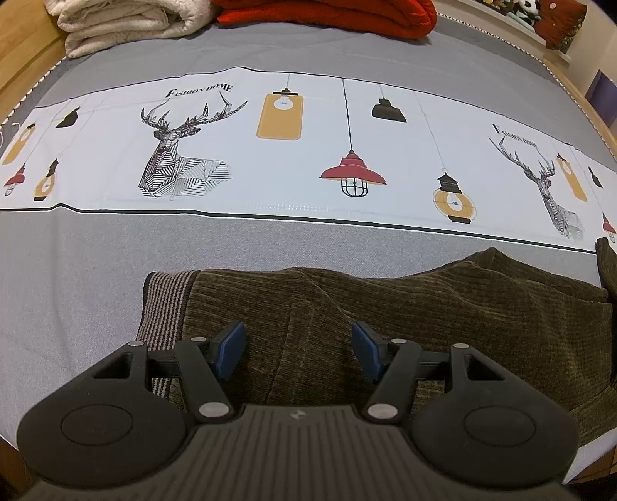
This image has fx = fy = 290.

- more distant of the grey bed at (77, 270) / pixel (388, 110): pixel (388, 110)
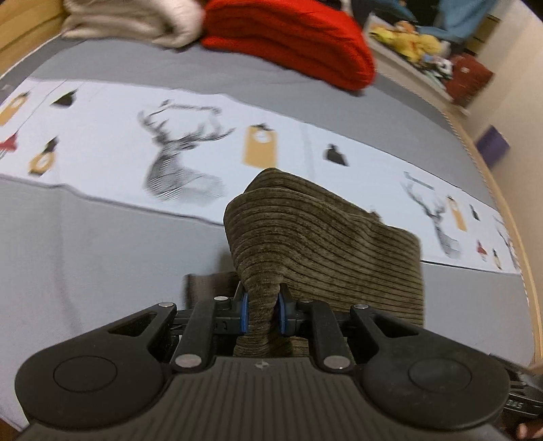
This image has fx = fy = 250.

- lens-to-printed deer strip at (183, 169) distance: 14.3 inches
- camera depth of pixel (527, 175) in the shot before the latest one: 14.3 inches
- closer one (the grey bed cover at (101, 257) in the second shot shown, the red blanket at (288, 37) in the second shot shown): the grey bed cover
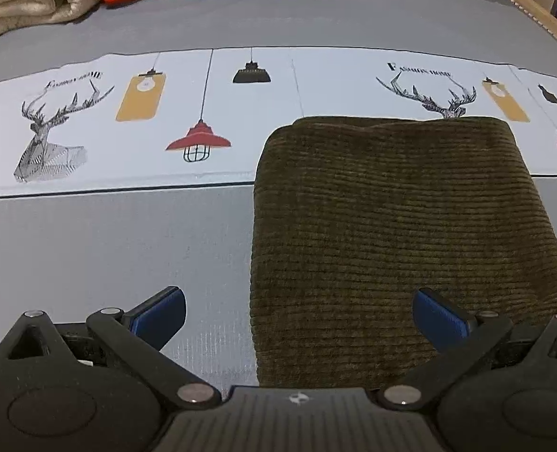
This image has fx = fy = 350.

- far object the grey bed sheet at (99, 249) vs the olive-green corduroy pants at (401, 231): the grey bed sheet
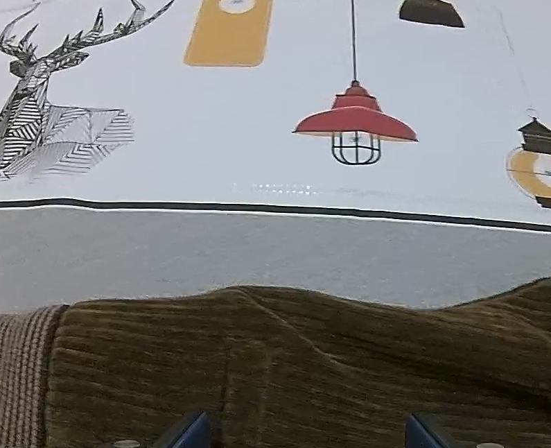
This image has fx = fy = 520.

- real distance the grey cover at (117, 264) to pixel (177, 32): 8.1 inches
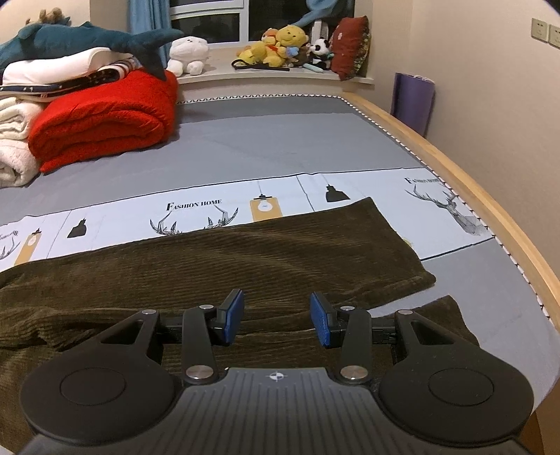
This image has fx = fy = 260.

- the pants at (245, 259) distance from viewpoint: 16.7 inches
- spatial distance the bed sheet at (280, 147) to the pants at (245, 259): 17.7 inches
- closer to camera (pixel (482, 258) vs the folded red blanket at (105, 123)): pixel (482, 258)
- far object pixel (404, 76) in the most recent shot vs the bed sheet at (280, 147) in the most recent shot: pixel (404, 76) in the most recent shot
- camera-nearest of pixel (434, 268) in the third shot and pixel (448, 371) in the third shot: pixel (448, 371) in the third shot
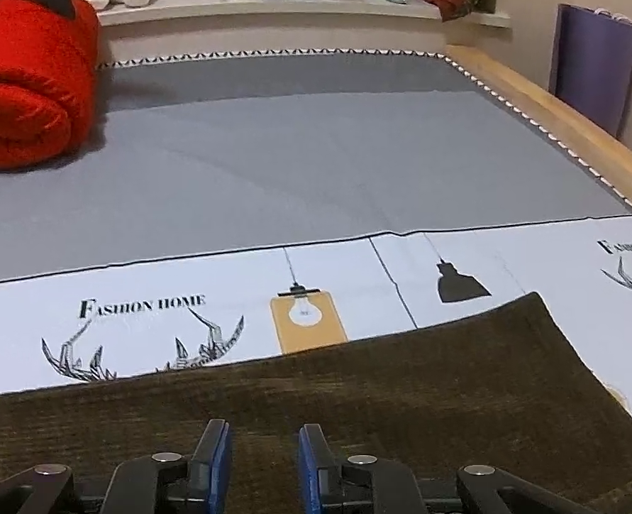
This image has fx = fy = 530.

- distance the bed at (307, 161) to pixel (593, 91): 30.4 inches
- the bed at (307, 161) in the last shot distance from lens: 29.1 inches
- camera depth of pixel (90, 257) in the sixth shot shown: 21.3 inches
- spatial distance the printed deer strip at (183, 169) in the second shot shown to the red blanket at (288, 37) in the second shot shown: 21.3 inches
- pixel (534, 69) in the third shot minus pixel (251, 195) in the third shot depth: 8.7 inches
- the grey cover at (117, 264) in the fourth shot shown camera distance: 11.1 inches
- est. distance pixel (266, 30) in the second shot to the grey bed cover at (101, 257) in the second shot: 27.6 inches
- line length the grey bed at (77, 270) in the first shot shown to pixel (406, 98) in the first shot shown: 21.8 inches
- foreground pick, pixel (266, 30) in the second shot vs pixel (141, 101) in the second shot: pixel (141, 101) in the second shot
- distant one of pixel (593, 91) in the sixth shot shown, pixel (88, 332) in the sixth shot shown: pixel (593, 91) in the sixth shot shown
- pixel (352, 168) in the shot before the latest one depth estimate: 26.4 inches
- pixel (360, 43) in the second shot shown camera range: 22.5 inches
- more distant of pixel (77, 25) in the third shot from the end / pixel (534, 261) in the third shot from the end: pixel (77, 25) in the third shot from the end
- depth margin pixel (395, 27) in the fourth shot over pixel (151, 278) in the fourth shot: 4.5 inches
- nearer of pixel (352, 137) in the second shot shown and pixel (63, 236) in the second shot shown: pixel (63, 236) in the second shot shown
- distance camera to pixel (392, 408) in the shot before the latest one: 1.7 inches
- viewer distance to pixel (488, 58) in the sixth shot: 46.4 inches
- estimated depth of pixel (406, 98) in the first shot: 16.6 inches
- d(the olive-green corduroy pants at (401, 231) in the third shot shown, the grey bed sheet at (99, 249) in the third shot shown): 11.3 inches
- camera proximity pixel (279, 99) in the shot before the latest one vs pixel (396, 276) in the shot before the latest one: pixel (396, 276) in the shot before the latest one
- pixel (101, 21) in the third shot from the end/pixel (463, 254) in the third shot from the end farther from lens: pixel (101, 21) in the third shot from the end
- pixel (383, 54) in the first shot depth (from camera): 19.7 inches
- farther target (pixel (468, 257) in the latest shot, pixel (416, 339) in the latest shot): pixel (468, 257) in the latest shot
